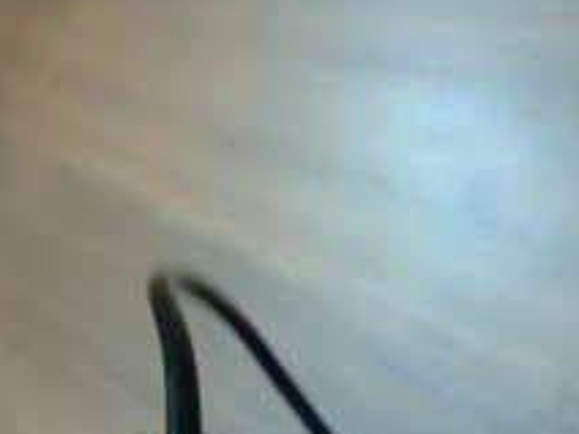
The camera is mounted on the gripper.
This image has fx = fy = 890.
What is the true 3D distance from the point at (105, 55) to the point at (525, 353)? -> around 31.9 centimetres
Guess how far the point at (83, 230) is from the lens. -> around 49.9 centimetres
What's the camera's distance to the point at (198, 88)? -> around 47.3 centimetres
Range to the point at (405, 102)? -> around 38.8 centimetres
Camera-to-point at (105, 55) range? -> around 53.3 centimetres
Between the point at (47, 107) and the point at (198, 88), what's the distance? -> around 13.5 centimetres
